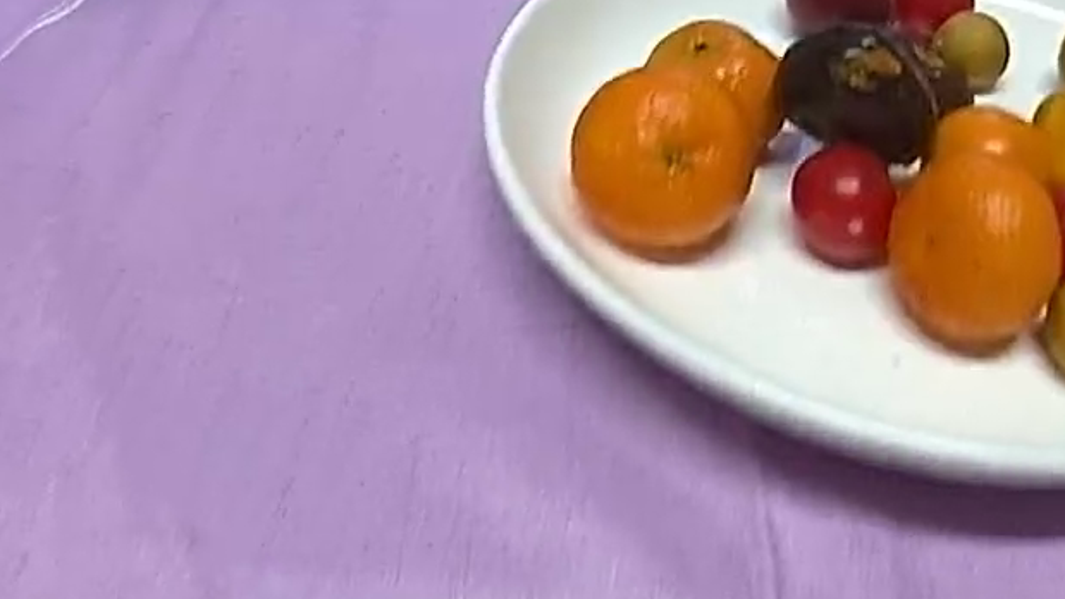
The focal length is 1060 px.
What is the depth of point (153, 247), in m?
0.27
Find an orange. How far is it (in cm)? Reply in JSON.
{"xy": [978, 228], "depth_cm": 23.0}
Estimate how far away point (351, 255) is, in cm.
27.5
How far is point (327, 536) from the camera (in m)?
0.22
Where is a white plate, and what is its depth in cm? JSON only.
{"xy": [806, 345], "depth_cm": 25.3}
